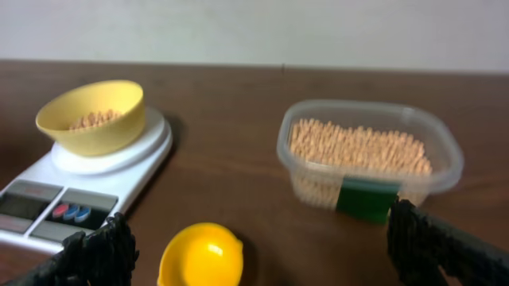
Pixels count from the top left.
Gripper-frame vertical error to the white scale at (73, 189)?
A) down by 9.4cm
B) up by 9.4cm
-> A) down by 9.4cm
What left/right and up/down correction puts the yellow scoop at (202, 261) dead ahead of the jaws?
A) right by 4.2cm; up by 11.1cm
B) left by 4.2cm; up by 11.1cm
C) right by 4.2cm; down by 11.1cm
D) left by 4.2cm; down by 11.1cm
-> D) left by 4.2cm; down by 11.1cm
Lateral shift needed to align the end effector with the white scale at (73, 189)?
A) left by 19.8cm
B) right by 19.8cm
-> A) left by 19.8cm
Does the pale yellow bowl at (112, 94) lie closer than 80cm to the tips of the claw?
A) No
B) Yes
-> B) Yes
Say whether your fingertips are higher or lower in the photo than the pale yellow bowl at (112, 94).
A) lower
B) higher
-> A) lower
